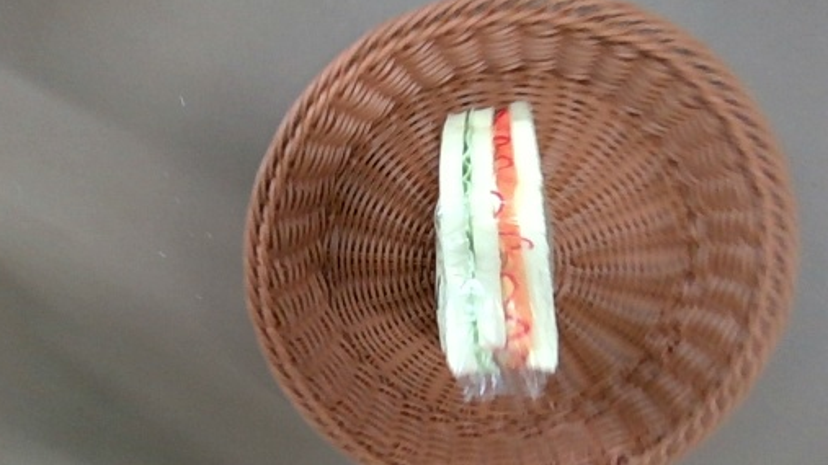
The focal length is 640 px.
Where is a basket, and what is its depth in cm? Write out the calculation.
Position in the image: (672, 219)
Edge pixels: (245, 271), (794, 220)
Size in the image = sqrt((794 - 245)^2 + (271 - 220)^2) = 551 px
Physical size: about 28.9 cm
Depth = focal length * physical size / size in the image = 640 * 28.9 / 551 = 33.6 cm
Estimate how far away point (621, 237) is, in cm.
37.0
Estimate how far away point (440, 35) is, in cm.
31.5
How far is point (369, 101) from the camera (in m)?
0.348
